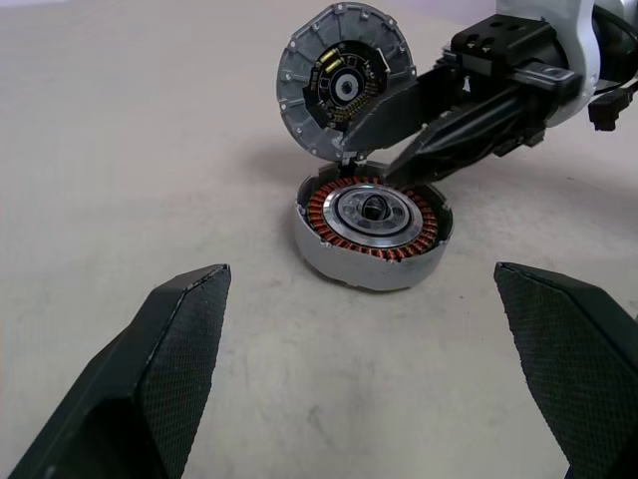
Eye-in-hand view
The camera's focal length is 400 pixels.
How far away does the flat round grey lid near 346,81 sit from the point where this was shot?
~214mm
For this image, determine the depth of the spot at 167,214.
~234mm
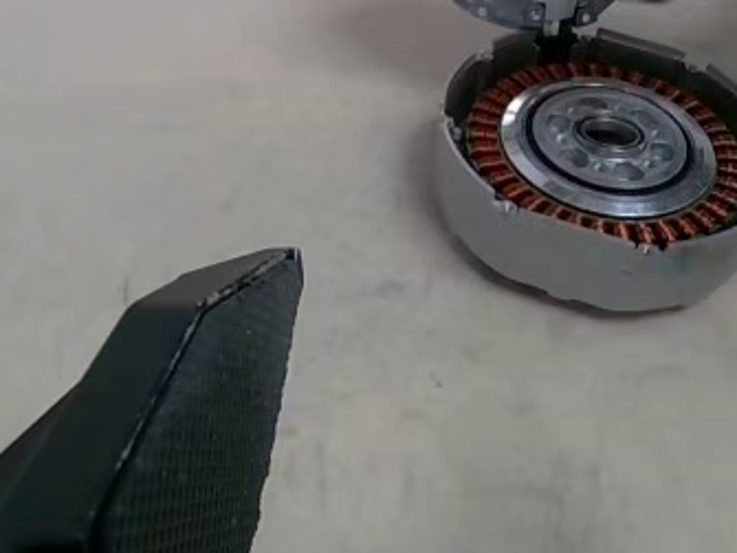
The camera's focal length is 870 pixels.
How far away does the motor housing near 608,172 sit from the point where this was shot?
~205mm
For this image, determine the depth of the spot at 390,283.
~210mm
